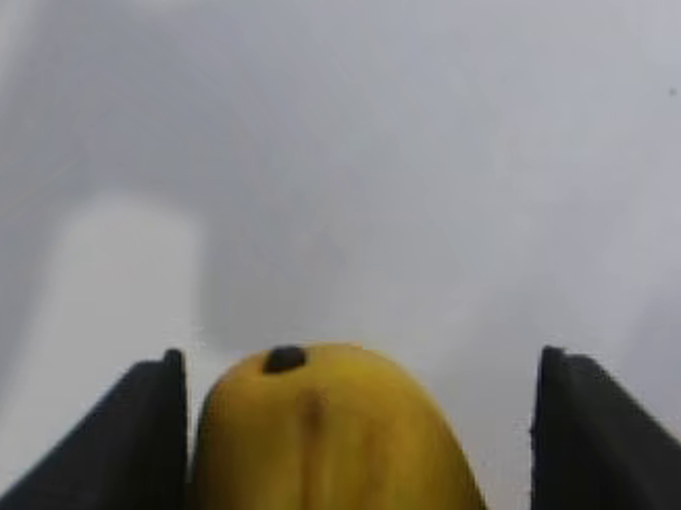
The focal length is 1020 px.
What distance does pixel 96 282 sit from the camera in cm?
15.4

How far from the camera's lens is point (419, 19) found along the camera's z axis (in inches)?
6.23

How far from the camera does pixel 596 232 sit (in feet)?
0.521

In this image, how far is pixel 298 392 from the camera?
3.87 inches

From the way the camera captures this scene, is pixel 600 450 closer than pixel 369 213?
Yes

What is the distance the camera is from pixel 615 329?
0.159 metres

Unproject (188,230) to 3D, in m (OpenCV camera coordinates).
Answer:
(-0.023, -0.004, 0.155)

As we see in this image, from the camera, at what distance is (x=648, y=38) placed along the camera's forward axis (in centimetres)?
16.0

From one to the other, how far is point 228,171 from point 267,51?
2.0 centimetres

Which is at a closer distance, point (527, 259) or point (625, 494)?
point (625, 494)

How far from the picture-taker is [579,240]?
15.9cm

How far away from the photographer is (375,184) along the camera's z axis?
157 mm

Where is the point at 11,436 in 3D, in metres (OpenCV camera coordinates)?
(-0.048, 0.026, 0.152)

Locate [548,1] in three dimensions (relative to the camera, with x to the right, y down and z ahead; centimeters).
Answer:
(3.3, -4.0, 16.0)

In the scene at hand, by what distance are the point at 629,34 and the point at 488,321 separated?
0.051 meters

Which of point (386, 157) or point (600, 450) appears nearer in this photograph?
point (600, 450)

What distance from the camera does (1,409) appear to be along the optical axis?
0.152 meters

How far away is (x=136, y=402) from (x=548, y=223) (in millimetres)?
78

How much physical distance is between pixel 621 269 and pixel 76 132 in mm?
86

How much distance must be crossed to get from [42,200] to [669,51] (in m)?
0.100
